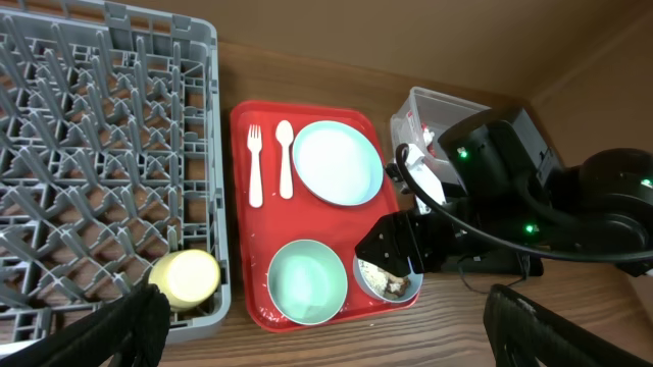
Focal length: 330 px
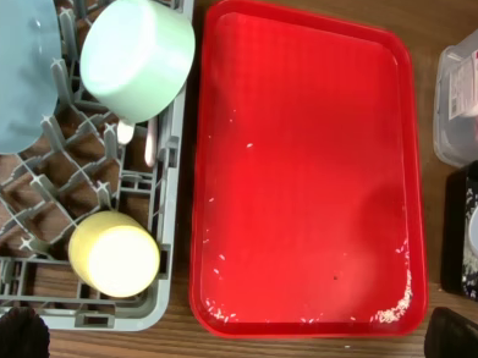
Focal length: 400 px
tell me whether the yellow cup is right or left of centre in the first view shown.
left

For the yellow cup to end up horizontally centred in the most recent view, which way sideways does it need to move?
right

